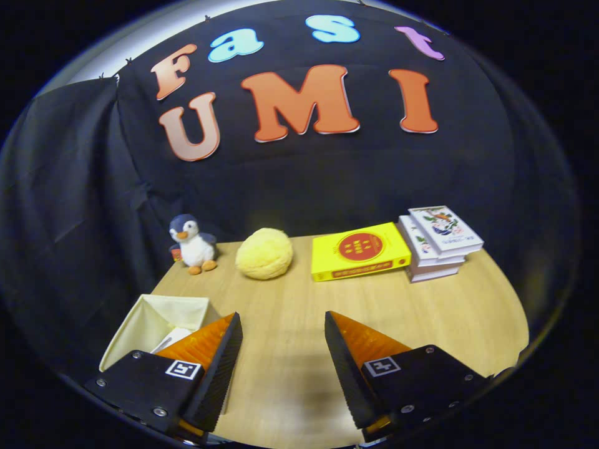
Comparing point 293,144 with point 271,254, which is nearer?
point 271,254

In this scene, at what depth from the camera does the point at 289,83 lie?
1.778ft

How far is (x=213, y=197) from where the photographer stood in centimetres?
86.1

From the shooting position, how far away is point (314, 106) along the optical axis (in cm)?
58.1

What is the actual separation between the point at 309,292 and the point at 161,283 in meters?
0.55

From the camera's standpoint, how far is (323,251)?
573mm

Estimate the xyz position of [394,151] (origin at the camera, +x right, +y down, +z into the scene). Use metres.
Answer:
(0.335, -0.292, 0.624)

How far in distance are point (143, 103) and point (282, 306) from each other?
1.21 meters

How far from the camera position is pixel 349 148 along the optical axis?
650 millimetres

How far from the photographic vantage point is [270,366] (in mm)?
314

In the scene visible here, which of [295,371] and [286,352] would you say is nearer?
[295,371]

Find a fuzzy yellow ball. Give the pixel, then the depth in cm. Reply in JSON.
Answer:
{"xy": [264, 253], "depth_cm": 54.3}

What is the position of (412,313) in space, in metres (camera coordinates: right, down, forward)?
(0.261, 0.223, 0.369)

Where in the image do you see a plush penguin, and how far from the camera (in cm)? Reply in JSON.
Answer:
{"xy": [193, 244], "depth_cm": 62.6}

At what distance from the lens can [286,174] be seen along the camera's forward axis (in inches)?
29.33

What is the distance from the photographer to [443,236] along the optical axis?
1.523 ft

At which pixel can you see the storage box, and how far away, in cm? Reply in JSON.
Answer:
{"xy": [156, 321], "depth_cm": 32.0}

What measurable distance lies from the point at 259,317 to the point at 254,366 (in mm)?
145

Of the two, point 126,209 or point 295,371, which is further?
point 126,209

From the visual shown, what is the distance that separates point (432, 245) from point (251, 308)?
1.669ft

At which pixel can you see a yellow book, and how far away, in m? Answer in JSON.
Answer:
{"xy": [359, 251], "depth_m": 0.533}
